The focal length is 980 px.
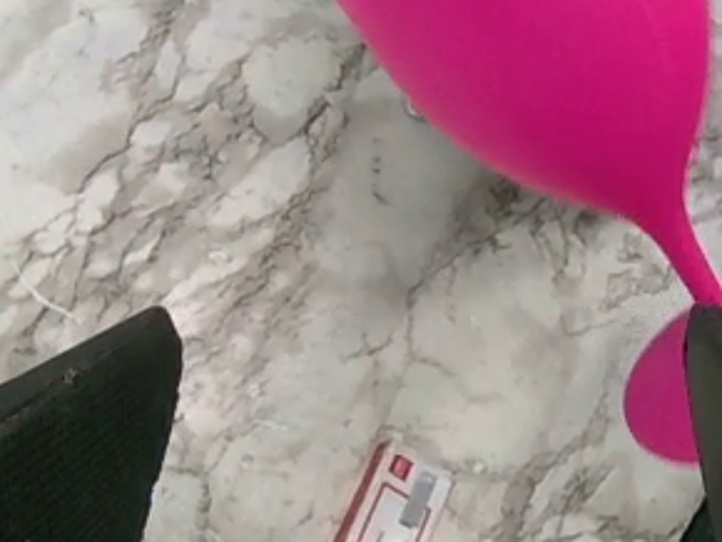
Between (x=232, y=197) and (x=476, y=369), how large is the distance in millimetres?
154

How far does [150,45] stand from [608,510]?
343 mm

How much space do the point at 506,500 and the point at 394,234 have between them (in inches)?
5.92

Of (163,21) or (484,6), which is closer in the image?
(484,6)

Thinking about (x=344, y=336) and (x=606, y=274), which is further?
(x=606, y=274)

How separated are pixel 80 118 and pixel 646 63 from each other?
0.349 meters

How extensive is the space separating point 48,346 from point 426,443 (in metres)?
0.181

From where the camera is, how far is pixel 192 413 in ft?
1.472

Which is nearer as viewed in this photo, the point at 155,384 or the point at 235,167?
the point at 155,384

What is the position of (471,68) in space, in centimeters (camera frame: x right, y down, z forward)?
(2.3, -4.2, 19.9)

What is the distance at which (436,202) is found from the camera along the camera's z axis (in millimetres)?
551

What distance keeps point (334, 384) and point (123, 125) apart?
0.538ft

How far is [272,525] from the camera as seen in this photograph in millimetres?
443

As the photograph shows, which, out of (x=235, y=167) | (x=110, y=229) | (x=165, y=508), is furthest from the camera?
(x=235, y=167)

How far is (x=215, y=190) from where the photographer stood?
1.635ft

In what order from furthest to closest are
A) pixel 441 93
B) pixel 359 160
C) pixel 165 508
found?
pixel 359 160, pixel 165 508, pixel 441 93

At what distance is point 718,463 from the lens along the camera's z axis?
0.128 m

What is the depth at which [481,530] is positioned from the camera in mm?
481

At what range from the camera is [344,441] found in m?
0.472

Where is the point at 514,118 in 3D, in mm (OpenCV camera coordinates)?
(33, -33, 205)

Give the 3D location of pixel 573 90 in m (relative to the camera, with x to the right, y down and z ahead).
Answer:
(0.044, -0.037, 0.198)

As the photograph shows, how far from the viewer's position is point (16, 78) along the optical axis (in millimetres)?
480

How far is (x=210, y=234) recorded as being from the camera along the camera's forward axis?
487 mm
